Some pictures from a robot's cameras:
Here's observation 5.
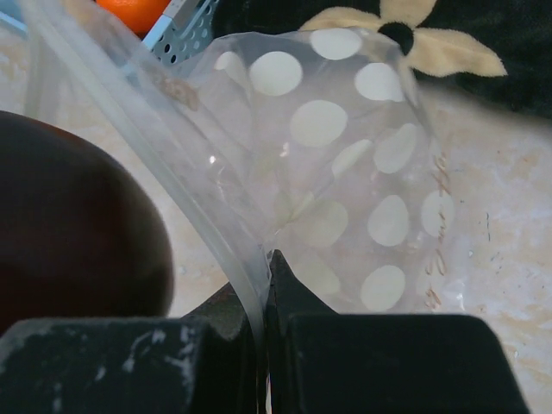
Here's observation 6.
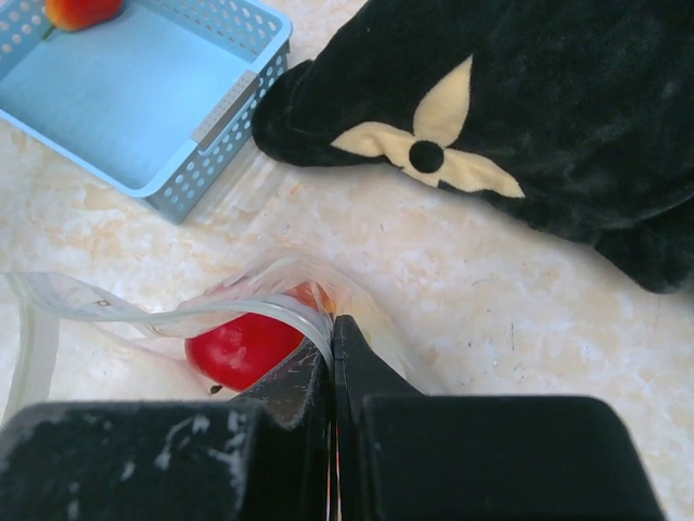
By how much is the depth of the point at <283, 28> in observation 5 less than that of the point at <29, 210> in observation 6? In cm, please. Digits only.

13.7

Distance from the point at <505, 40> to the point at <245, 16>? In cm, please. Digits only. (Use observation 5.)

19.6

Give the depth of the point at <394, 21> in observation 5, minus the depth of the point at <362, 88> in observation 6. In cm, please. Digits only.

-6.8

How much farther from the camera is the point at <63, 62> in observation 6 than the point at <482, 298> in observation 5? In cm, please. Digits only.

18.0

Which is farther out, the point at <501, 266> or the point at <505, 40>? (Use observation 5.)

point at <501, 266>

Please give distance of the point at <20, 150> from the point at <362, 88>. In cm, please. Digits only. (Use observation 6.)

36.3

